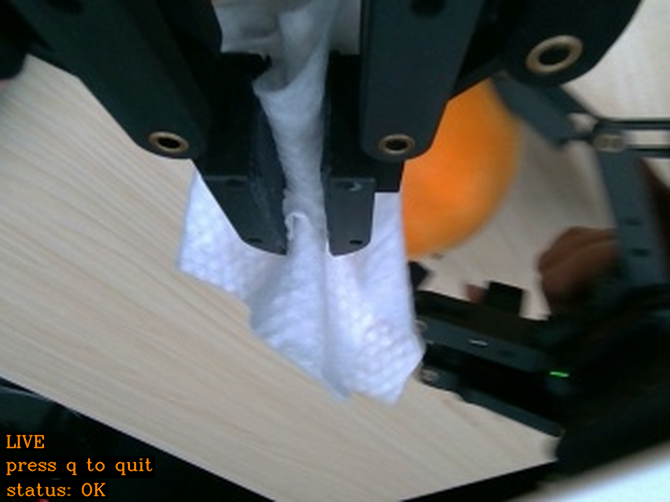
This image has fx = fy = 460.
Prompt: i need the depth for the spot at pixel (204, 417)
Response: ~18.1 inches.

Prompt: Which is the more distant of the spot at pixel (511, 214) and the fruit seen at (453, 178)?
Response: The spot at pixel (511, 214).

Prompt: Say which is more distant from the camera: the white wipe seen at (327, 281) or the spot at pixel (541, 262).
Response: The spot at pixel (541, 262).

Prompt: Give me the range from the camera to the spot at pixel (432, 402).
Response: ~16.5 inches.

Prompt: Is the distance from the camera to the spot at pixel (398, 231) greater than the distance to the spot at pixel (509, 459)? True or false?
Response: False.

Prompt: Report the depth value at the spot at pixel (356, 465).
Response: ~20.3 inches.

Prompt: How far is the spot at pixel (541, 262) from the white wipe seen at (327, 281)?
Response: ~4.8 inches.

